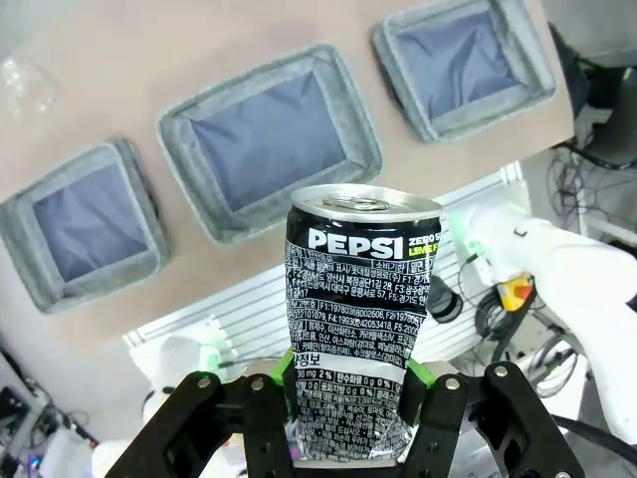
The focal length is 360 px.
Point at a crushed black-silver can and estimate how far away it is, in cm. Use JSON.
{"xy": [357, 289], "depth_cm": 10.2}
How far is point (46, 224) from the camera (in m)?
0.520
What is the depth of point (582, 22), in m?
1.393
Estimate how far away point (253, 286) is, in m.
0.779
